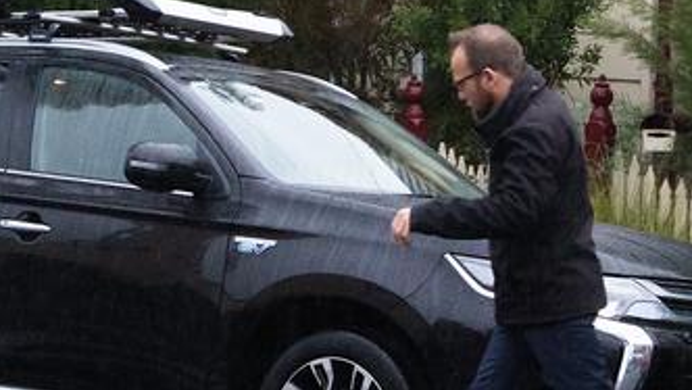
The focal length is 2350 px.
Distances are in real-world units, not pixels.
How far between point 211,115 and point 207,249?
1.83 feet

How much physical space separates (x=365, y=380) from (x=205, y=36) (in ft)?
8.83

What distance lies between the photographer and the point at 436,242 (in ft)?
27.7

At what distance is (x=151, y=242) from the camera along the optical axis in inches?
353

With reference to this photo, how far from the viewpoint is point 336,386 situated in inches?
333

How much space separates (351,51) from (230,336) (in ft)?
23.0

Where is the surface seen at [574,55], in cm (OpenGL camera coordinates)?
(153, 94, -1594)

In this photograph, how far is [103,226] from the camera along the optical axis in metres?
9.10

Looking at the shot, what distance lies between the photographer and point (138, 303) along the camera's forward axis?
8.96 meters

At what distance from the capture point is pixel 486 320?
26.9ft

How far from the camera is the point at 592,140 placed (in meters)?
14.0

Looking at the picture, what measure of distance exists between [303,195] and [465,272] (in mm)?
757

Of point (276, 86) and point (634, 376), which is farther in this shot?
point (276, 86)

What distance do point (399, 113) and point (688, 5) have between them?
248 centimetres

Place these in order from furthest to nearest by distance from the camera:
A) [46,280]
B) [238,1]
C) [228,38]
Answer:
[238,1] > [228,38] > [46,280]

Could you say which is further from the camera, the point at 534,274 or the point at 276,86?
the point at 276,86

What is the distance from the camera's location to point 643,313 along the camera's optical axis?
8269mm

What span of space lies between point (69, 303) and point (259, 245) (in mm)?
910

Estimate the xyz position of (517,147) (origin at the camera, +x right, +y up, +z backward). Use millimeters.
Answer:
(564, 157, -7773)

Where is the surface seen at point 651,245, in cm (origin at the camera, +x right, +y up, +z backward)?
(113, -19, -880)

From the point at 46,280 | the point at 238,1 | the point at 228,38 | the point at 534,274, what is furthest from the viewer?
the point at 238,1

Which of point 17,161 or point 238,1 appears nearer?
point 17,161

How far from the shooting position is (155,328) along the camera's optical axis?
8913mm
